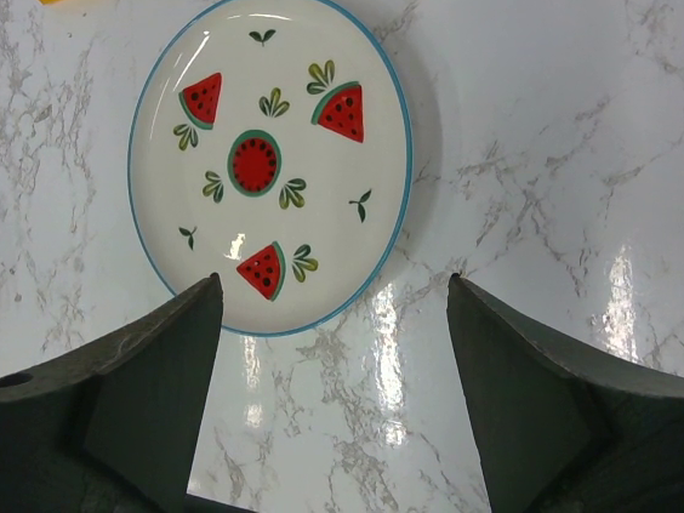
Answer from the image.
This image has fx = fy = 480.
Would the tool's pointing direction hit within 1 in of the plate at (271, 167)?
No

